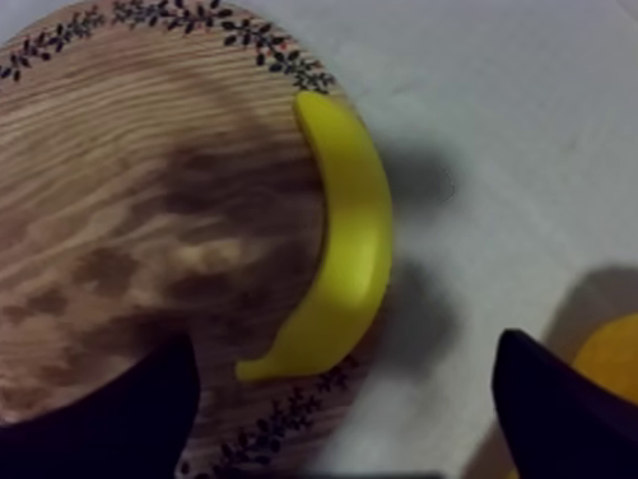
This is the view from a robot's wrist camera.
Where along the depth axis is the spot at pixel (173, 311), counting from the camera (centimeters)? 25.1cm
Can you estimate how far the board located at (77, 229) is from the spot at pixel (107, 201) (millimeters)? 24mm
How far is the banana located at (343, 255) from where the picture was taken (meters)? 0.224m
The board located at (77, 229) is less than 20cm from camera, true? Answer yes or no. No
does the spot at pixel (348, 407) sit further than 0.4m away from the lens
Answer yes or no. No
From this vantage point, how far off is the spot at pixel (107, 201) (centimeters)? 25.4cm
